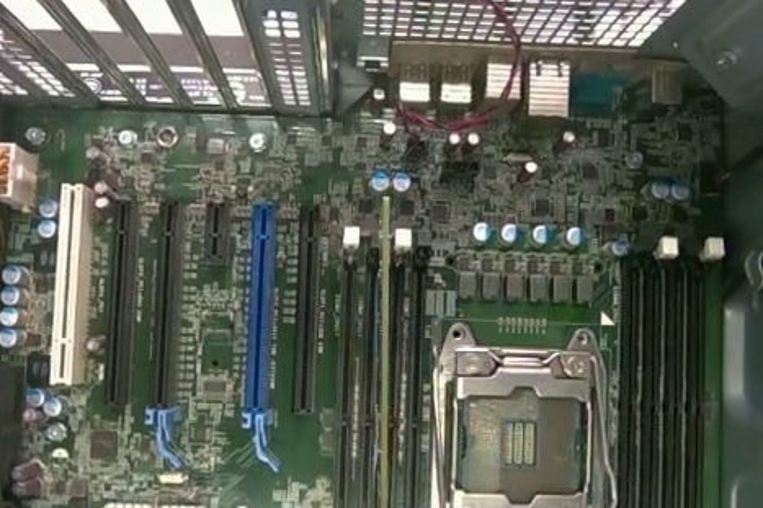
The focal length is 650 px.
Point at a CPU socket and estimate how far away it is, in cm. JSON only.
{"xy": [522, 463], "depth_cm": 28.2}
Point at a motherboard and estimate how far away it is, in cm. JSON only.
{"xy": [290, 330], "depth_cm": 28.7}
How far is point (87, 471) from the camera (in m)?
0.283
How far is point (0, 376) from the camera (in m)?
0.265
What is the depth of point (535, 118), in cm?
26.8
